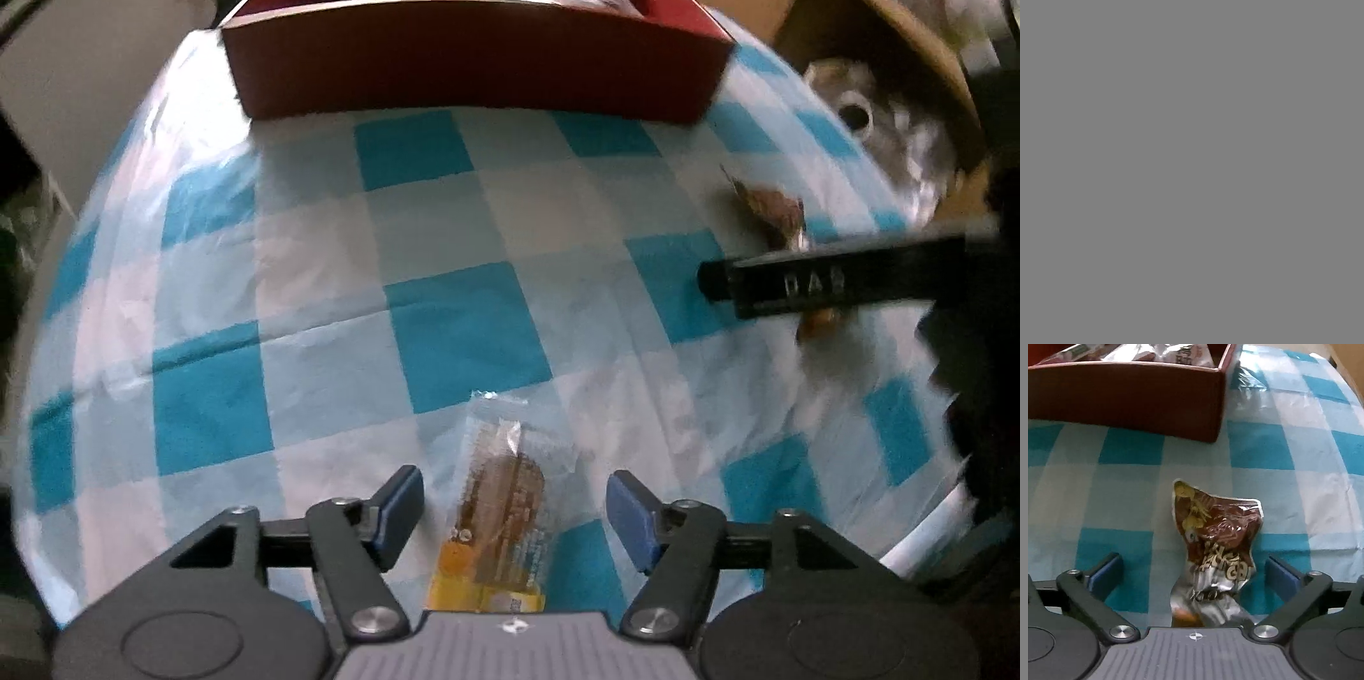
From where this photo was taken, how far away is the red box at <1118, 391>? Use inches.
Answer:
6.7 in
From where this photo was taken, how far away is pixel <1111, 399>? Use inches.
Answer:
7.1 in
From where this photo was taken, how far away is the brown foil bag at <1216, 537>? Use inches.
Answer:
5.2 in
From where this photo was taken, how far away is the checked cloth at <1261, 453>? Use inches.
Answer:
7.8 in
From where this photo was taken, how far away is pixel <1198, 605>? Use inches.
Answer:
4.7 in
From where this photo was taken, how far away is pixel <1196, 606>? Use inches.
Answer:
4.7 in
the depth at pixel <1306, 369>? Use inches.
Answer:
11.0 in
